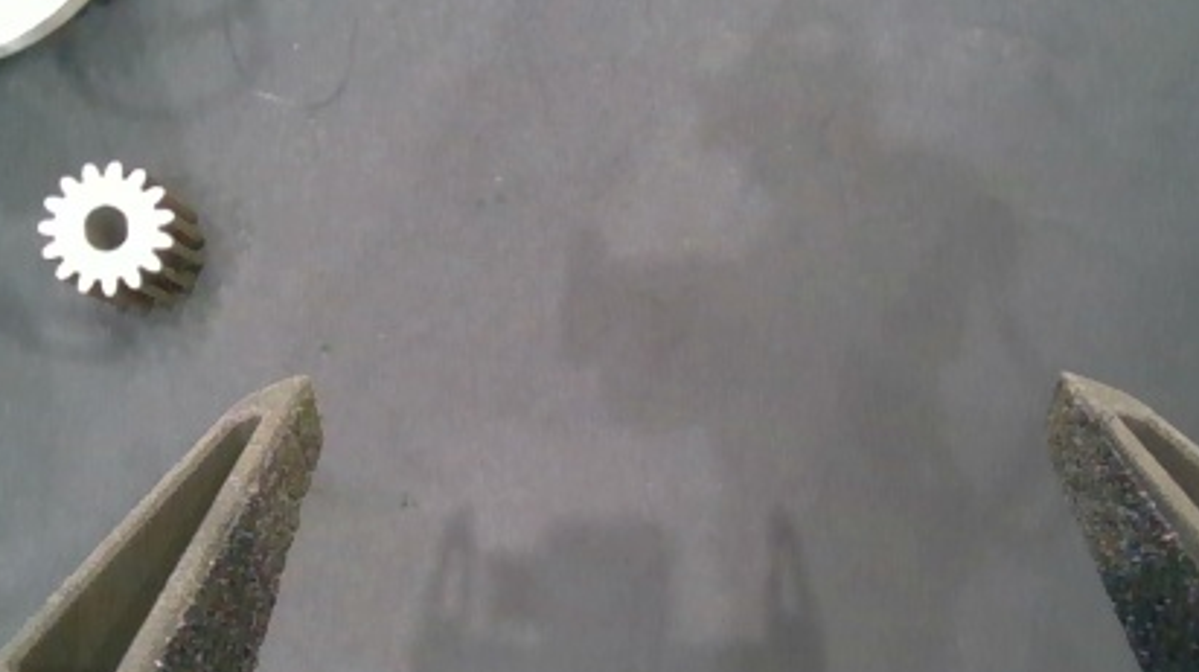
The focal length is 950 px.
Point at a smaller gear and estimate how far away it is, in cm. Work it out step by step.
Location: (126, 242)
Edge pixels: (102, 295), (144, 171)
Size in pixels = √((144 - 102)² + (295 - 171)²) = 131 px
Physical size ≈ 4.1 cm
Distance = focal length × physical size / size in pixels = 950 × 4.1 / 131 = 29.7 cm
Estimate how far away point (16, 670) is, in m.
0.079
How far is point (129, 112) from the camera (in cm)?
31.8
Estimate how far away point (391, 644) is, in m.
0.310
